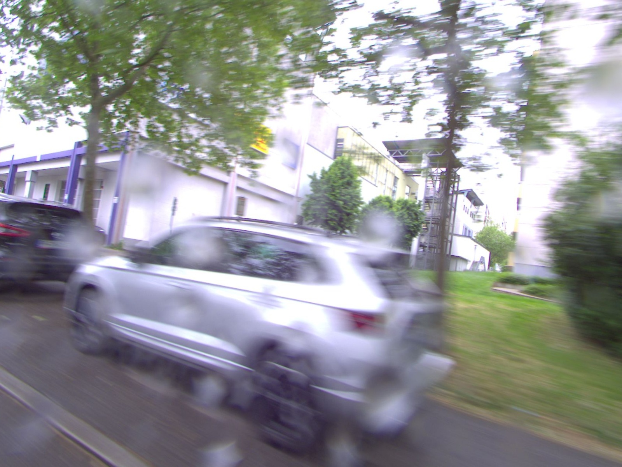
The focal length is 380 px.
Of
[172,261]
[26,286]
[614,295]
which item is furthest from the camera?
[614,295]

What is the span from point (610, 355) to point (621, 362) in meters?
0.41

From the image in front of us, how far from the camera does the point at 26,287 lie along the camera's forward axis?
726cm

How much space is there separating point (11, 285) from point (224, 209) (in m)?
18.6

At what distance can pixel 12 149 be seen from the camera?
3488cm

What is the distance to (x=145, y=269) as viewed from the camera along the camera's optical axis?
12.6ft

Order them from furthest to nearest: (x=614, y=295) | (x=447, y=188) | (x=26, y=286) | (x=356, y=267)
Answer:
(x=614, y=295)
(x=26, y=286)
(x=447, y=188)
(x=356, y=267)

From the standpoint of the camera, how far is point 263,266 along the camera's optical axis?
3118 mm

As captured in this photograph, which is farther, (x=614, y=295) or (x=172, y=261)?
(x=614, y=295)

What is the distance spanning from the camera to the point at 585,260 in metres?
8.20

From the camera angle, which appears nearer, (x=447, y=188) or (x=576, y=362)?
(x=447, y=188)

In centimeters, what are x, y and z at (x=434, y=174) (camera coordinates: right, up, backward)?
(323, 146, -997)

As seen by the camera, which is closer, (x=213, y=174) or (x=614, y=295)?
(x=614, y=295)

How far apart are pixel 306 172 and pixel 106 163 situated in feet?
53.0

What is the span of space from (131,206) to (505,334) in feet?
71.3

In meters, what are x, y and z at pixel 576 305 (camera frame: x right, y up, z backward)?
(6.36, -1.66, -9.01)

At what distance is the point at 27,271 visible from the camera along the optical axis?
19.5 ft

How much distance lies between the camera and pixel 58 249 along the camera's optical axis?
6.35 m

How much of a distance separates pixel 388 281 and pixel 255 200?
26.2 meters

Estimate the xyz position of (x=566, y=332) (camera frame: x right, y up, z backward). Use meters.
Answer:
(6.73, -2.49, -9.88)

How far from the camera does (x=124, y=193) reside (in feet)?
65.2

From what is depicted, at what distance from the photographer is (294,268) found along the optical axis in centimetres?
294

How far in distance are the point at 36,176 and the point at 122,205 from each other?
16643 millimetres
